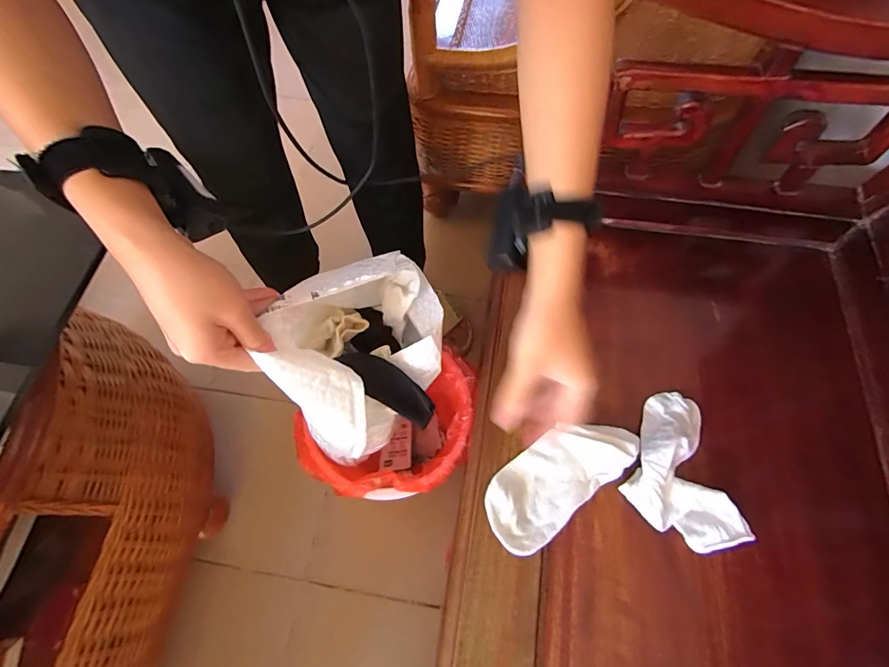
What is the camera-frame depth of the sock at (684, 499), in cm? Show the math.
Edges: (648, 398), (715, 552)
True size across the view ≈ 17.3 cm
Apparent size = √((715 − 648)² + (552 − 398)²) = 168 px
Focal length ≈ 420 px
Depth = focal length × true size / apparent size = 420 × 17.3 / 168 = 43.2 cm
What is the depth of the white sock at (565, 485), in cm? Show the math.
Edges: (501, 545), (627, 430)
True size across the view ≈ 17.4 cm
Apparent size = √((627 − 501)² + (545 − 430)²) = 171 px
Depth = focal length × true size / apparent size = 420 × 17.4 / 171 = 42.7 cm
